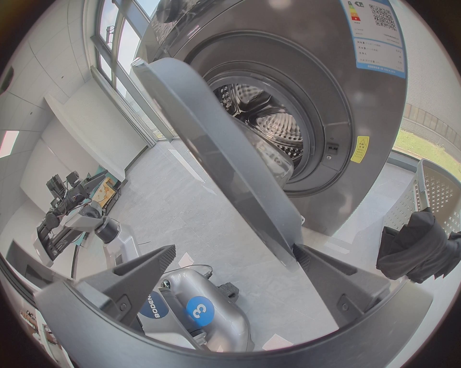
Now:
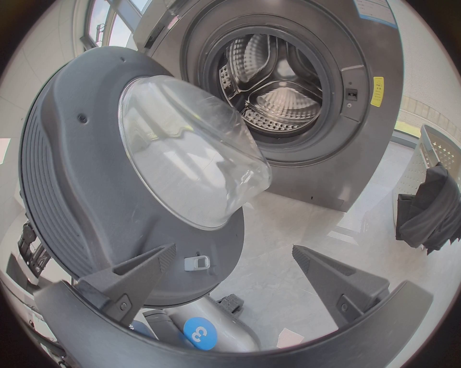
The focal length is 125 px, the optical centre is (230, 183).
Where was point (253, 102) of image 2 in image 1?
[253, 123]
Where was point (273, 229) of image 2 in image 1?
[261, 244]
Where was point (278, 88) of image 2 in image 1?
[277, 113]
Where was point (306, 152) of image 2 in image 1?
[289, 186]
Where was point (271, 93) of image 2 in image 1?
[270, 116]
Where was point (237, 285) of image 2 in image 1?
hidden
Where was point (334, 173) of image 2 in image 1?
[315, 207]
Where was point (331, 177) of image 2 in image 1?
[313, 209]
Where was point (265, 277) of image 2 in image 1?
[250, 285]
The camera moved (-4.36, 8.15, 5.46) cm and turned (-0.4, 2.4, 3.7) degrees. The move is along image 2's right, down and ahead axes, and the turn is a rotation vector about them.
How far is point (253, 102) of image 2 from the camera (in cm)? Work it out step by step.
Match in image 1: (253, 123)
Lens distortion: too large to triangulate
Estimated depth: about 54.7 cm
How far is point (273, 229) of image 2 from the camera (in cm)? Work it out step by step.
Match in image 1: (261, 244)
Lens distortion: too large to triangulate
Estimated depth: about 52.1 cm
